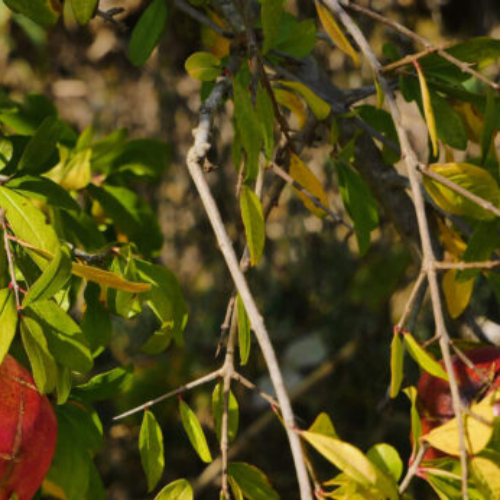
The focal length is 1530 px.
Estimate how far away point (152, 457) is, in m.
0.70
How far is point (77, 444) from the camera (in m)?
0.75
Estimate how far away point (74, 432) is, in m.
0.75
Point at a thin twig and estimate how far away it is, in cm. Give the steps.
Pixel: (171, 393)
Endpoints: (113, 421), (221, 370)
Size in pixels = √((221 − 113)² + (421 − 370)²) = 119 px
Real size ≈ 5.2 cm
Distance from the camera = focal length × real size / size in pixels = 1530 × 5.2 / 119 = 66.9 cm
